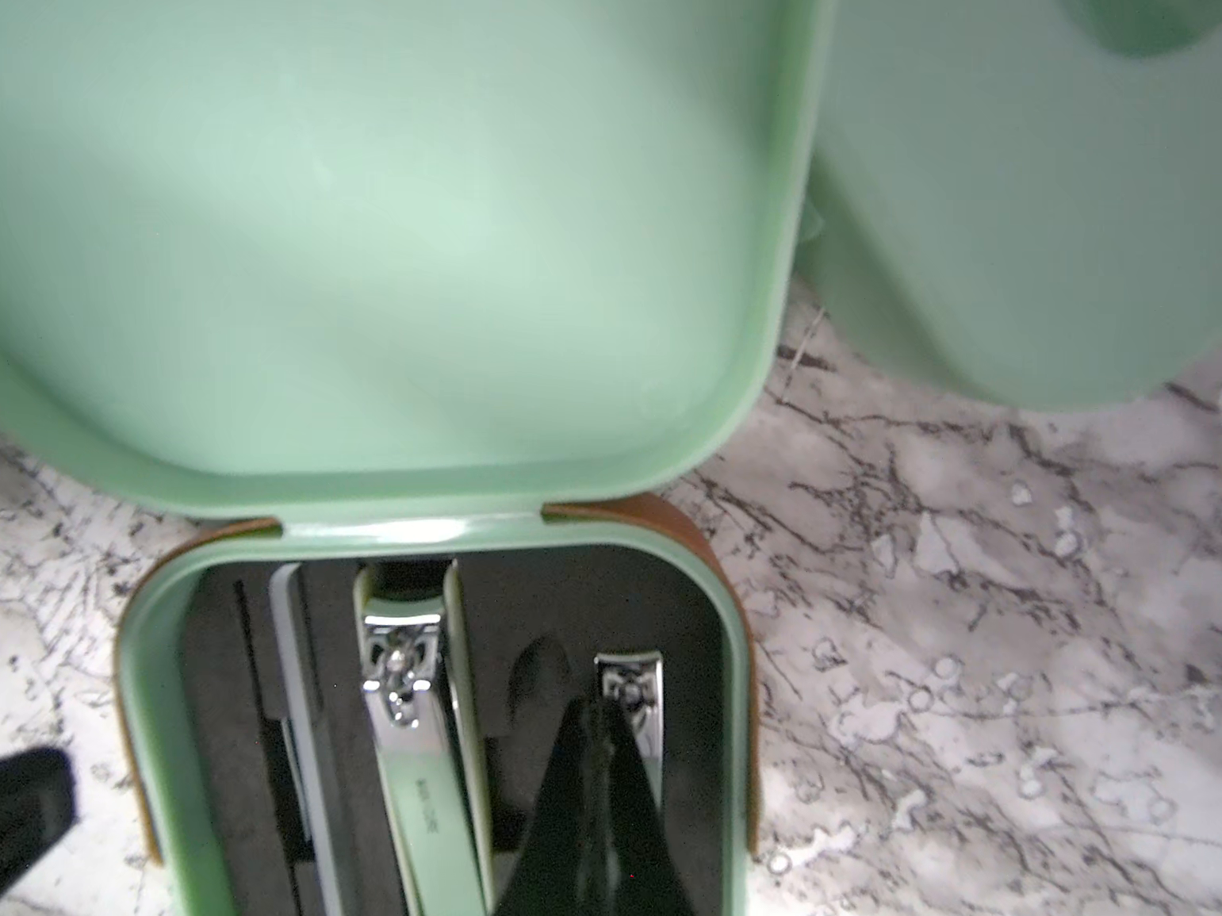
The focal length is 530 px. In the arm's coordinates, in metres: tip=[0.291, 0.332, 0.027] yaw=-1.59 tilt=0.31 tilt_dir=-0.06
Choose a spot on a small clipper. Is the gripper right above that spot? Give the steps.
Small clipper: at (633, 695)
Spot straight below the gripper: (600, 680)
Gap right in the image ≈ 0.006 m
Gap up in the image ≈ 0.006 m (measured in the arm's xy plane; from this camera angle, the point appears below the landing spot)
Image right, in the arm's axes = (cos(yaw), sin(yaw)) = (cos(-1.59), sin(-1.59)) = (-0.019, -1.000)
Image up, in the arm's axes = (-sin(yaw), cos(yaw)) = (1.000, -0.019)
Move = gap right · image right + gap up · image up = 0.006 · (-0.019, -1.000) + 0.006 · (1.000, -0.019) = (0.006, -0.006) m
Target = tip + move = (0.291, 0.332) + (0.006, -0.006) = (0.297, 0.326) m
Length of the move = √(0.006² + (-0.006)²) = 0.008 m
Lined up (within 0.02 m)? 0.008 < 0.02, so yes
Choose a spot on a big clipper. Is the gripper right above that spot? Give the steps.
Big clipper: at (423, 763)
Spot straight below the gripper: (600, 680)
Gap right in the image ≈ -0.032 m
Gap up in the image ≈ -0.005 m
Image right, in the arm's axes = (cos(yaw), sin(yaw)) = (cos(-1.59), sin(-1.59)) = (-0.019, -1.000)
Image up, in the arm's axes = (-sin(yaw), cos(yaw)) = (1.000, -0.019)
Move = gap right · image right + gap up · image up = -0.032 · (-0.019, -1.000) + (-0.005) · (1.000, -0.019) = (-0.004, 0.032) m
Target = tip + move = (0.291, 0.332) + (-0.004, 0.032) = (0.287, 0.364) m
Length of the move = √((-0.004)² + 0.032²) = 0.032 m
Lined up (within 0.02 m)? 0.032 ≥ 0.02, so no
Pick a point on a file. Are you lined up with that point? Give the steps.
File: at (300, 714)
Spot straight below the gripper: (600, 680)
Gap right in the image ≈ -0.054 m
Gap up in the image ≈ 0.004 m
Image right, in the arm's axes = (cos(yaw), sin(yaw)) = (cos(-1.59), sin(-1.59)) = (-0.019, -1.000)
Image up, in the arm's axes = (-sin(yaw), cos(yaw)) = (1.000, -0.019)
Move = gap right · image right + gap up · image up = -0.054 · (-0.019, -1.000) + 0.004 · (1.000, -0.019) = (0.005, 0.054) m
Target = tip + move = (0.291, 0.332) + (0.005, 0.054) = (0.296, 0.386) m
Length of the move = √(0.005² + 0.054²) = 0.054 m
Lined up (within 0.02 m)? 0.054 ≥ 0.02, so no
